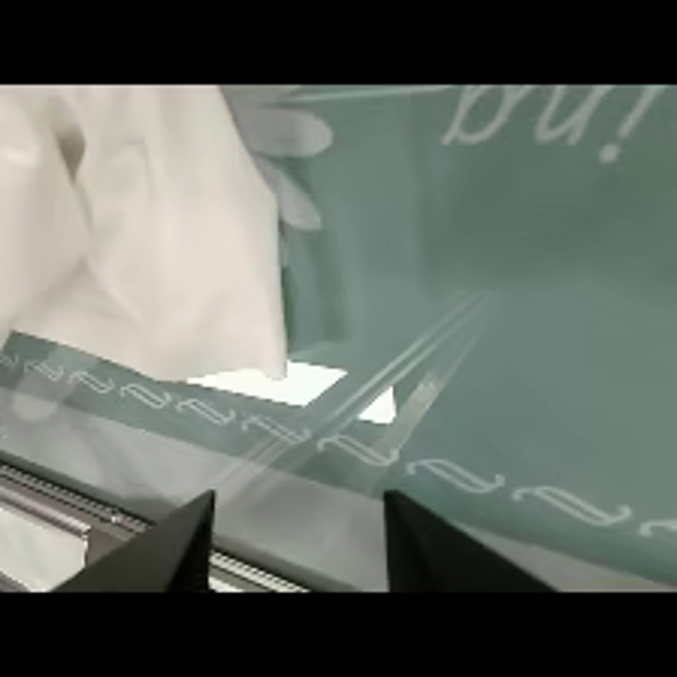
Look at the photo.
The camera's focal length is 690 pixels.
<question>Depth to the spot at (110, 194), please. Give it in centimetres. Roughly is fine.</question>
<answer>27 cm</answer>
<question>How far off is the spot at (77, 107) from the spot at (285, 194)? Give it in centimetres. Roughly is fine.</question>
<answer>9 cm</answer>
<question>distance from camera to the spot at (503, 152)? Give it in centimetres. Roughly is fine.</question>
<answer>18 cm</answer>
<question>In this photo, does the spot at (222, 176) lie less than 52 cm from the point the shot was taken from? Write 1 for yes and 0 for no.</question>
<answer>1</answer>
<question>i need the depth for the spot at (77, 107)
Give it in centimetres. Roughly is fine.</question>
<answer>26 cm</answer>
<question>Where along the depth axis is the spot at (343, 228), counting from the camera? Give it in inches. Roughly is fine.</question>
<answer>8 in</answer>
